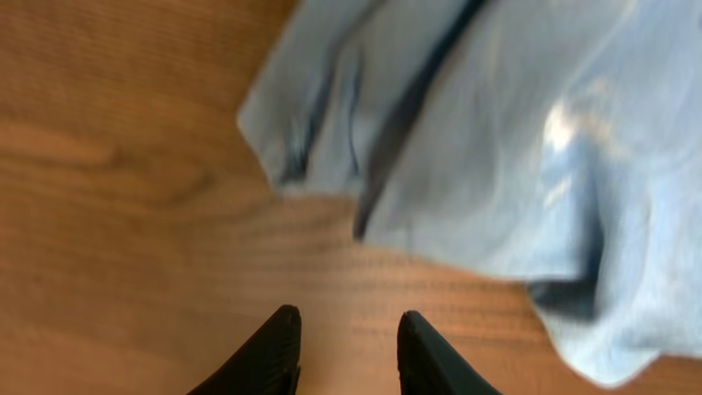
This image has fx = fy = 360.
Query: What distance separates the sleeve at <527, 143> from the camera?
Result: 97 millimeters.
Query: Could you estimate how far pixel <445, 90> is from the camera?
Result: 98 millimeters.
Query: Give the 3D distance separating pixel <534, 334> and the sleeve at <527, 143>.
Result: 124 millimeters.
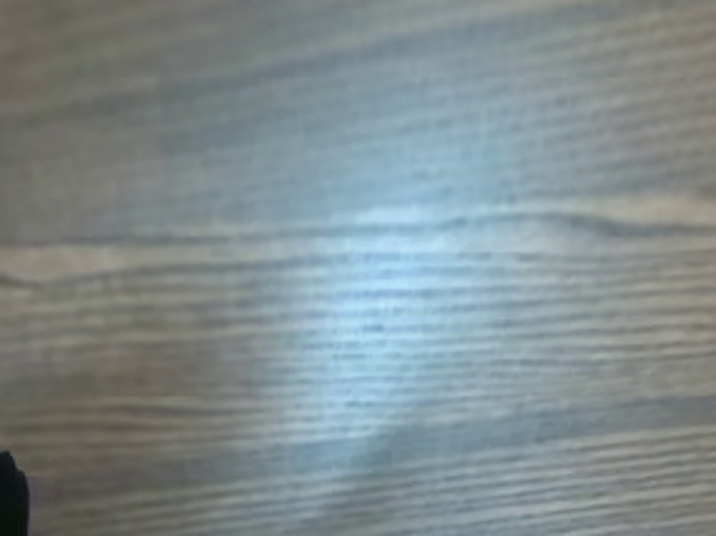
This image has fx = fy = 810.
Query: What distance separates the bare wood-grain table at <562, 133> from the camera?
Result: 283 millimeters.
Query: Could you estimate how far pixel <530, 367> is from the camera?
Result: 272 millimeters.
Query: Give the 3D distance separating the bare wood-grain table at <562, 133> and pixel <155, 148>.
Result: 140 millimeters.
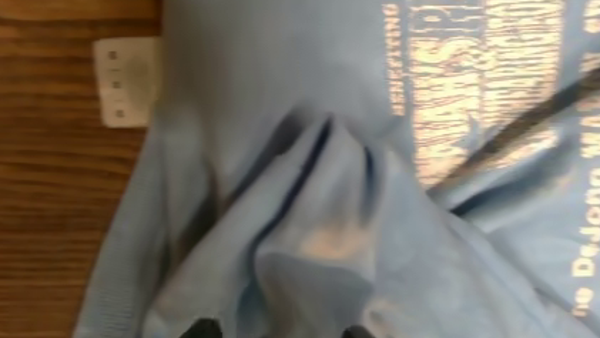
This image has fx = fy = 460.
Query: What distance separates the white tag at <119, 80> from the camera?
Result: 137 millimeters.
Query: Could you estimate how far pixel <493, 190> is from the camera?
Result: 157 millimeters.
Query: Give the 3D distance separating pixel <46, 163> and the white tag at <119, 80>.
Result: 36 millimeters.
